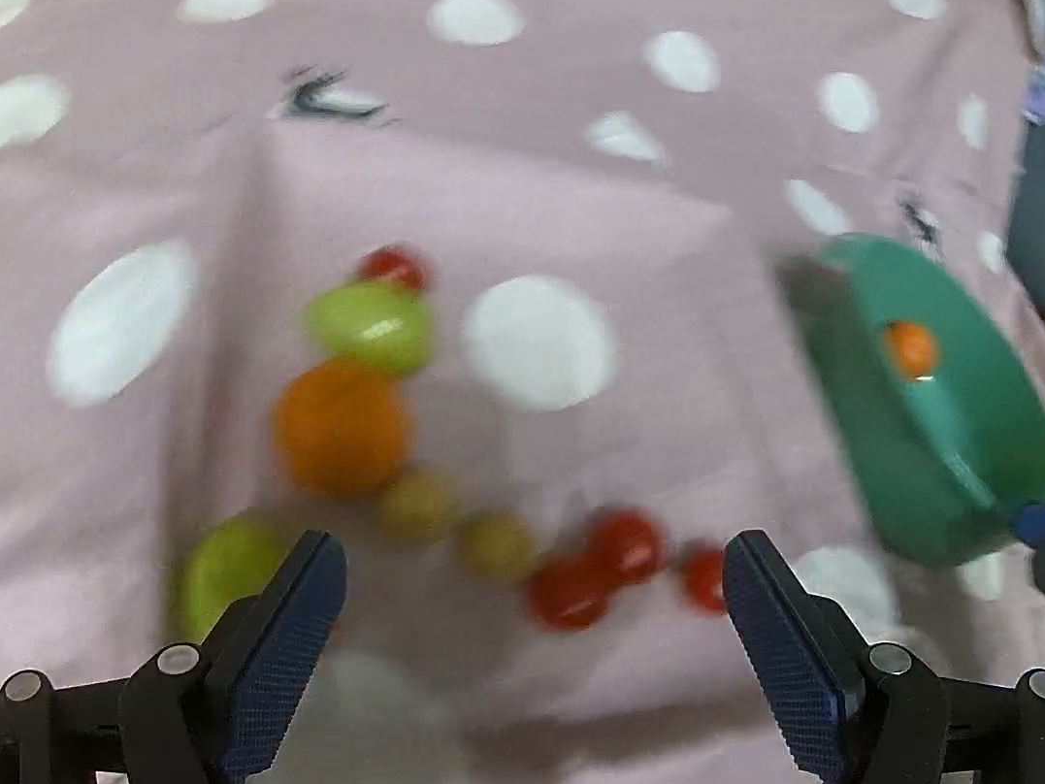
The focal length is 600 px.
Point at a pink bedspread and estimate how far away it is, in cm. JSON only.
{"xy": [227, 36], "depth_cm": 32.0}
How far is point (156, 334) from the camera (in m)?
0.175
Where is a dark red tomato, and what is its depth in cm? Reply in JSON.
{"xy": [626, 544], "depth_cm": 20.6}
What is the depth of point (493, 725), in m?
0.174
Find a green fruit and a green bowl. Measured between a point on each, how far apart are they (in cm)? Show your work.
Green fruit: at (383, 325), depth ≈ 21.3 cm
Green bowl: at (922, 483), depth ≈ 22.8 cm
Offset in the image plane ≈ 24.0 cm
Depth offset = 22.8 − 21.3 = 1.5 cm
Straight-line distance = √(offset in the image plane² + depth offset²) = √(24.0² + 1.5²) = 24.0 cm
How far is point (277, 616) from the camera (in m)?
0.081
